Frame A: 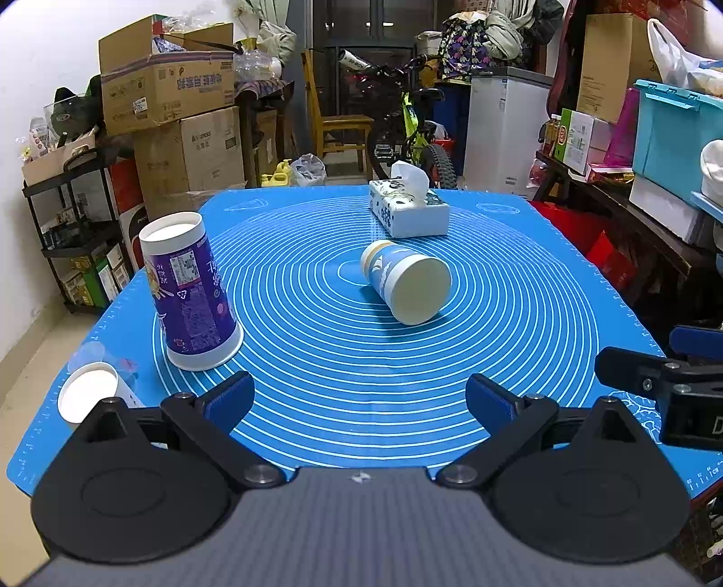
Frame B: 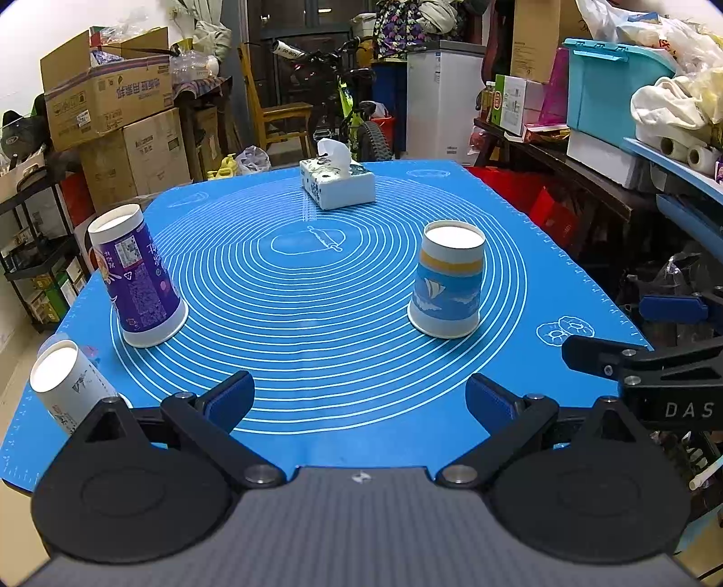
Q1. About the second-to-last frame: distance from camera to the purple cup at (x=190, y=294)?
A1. Maybe 23.4 centimeters.

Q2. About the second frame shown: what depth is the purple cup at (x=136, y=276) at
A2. 24.3 centimeters, roughly.

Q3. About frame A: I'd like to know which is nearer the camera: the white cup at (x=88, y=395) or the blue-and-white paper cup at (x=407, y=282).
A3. It looks like the white cup is nearer.

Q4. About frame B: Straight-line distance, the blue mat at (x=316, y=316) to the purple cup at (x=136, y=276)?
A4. Roughly 17.0 centimeters in a straight line.

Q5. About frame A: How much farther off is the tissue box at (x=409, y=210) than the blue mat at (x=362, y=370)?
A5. About 17.6 centimeters.

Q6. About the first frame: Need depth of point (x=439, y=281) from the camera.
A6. Somewhere near 30.9 centimeters.

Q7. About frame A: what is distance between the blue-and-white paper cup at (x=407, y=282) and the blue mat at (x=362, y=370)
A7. Just about 8.5 centimeters.

